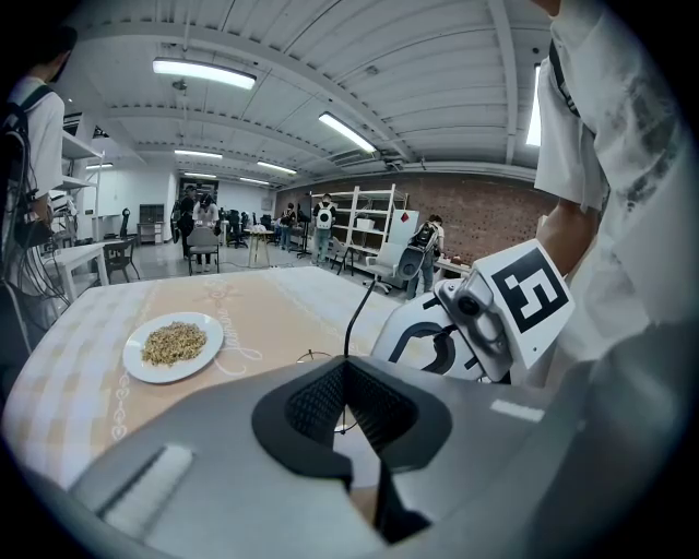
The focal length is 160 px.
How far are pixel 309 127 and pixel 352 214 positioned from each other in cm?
213.7

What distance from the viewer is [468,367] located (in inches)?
4.36

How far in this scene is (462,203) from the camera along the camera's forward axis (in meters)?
2.69

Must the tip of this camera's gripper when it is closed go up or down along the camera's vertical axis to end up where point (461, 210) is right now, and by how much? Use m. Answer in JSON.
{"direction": "up", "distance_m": 1.353}

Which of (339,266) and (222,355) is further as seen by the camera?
(339,266)

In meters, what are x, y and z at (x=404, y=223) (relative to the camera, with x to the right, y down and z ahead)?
(1.176, -1.017, 2.989)

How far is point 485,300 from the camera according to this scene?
4.04 inches

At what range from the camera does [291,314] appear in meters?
0.32

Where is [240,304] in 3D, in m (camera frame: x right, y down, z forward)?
(-0.221, 0.061, 0.315)

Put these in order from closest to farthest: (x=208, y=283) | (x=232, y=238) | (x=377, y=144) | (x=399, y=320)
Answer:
(x=399, y=320) → (x=208, y=283) → (x=377, y=144) → (x=232, y=238)

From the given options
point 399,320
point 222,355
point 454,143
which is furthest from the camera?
point 454,143

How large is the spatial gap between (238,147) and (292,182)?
2134mm

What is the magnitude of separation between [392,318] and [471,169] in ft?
12.63

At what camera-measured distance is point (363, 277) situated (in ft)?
11.66

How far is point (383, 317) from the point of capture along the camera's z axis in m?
0.37

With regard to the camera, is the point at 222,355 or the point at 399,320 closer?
the point at 399,320

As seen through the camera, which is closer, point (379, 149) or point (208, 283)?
point (208, 283)

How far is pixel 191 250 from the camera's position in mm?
1868

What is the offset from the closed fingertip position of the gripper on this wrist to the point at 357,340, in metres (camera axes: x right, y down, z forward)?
(0.016, 0.061, 0.167)

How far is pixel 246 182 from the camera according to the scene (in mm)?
4635

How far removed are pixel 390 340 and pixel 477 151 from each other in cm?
398.0

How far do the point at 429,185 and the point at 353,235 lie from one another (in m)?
2.20

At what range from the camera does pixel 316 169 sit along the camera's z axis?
183.81 inches

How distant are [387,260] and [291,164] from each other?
13.952 ft

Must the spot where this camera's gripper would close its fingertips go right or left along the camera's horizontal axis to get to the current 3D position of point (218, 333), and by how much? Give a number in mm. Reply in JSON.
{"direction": "left", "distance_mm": 199}

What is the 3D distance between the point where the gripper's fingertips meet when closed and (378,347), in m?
0.04

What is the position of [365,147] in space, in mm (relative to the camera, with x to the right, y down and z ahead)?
(397, -2373, 2576)
